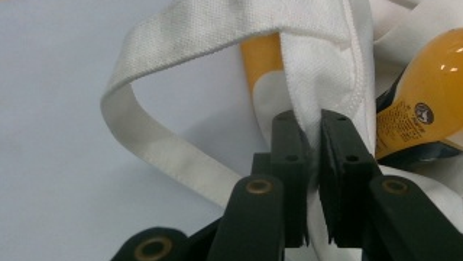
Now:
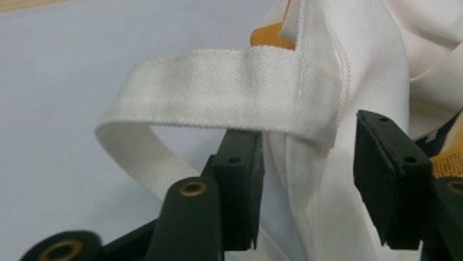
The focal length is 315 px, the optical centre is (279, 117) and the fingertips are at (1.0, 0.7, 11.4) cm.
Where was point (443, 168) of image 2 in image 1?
[394, 116]
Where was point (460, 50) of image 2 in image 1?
[418, 10]
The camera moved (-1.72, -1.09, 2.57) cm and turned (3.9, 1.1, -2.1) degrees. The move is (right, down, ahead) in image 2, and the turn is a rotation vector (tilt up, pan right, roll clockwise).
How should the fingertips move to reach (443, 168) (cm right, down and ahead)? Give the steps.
Match in image 1: (394, 116)
Lens distortion: small
Corrected for the turn = (394, 116) rotated by (-3.9, -1.1, 2.1) degrees = (387, 141)
Shift in x = 387 − 443 = -56 px
Pixels from centre = 387 − 279 = 108 px
Depth = (focal length × move right − pixels from centre × move ahead) / shift = (315 × (-1.72) − 108 × 2.57) / (-56) = (-541.8 − 277.56) / (-56) = -819.36 / (-56) = 14.6 cm
Right of the camera = (x − centre x) × depth / focal length = (443 − 279) × 14.6 / 315 = 7.6 cm
Down from the camera = (y − centre y) × depth / focal length = (168 − 117) × 14.6 / 315 = 2.4 cm
From the fingertips = (right, down, depth) − fingertips = (7.6, 2.4, 14.6) − (1.0, 0.7, 11.4) = (6.6, 1.7, 3.2) cm
Would closing now pinch that exact spot? no
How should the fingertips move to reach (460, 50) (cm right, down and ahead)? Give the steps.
Match in image 1: (418, 10)
Lens distortion: small
Corrected for the turn = (418, 10) rotated by (-3.9, -1.1, 2.1) degrees = (412, 39)
Shift in x = 412 − 460 = -48 px
Pixels from centre = 412 − 279 = 133 px
Depth = (focal length × move right − pixels from centre × move ahead) / shift = (315 × (-1.72) − 133 × 2.57) / (-48) = (-541.8 − 341.81) / (-48) = -883.61 / (-48) = 18.4 cm
Right of the camera ≈ 10.7 cm
Down from the camera ≈ -4.0 cm
From the fingertips = (right, down, depth) − fingertips = (10.7, -4.0, 18.4) − (1.0, 0.7, 11.4) = (9.7, -4.7, 7.0) cm
Would closing now pinch that exact spot? no
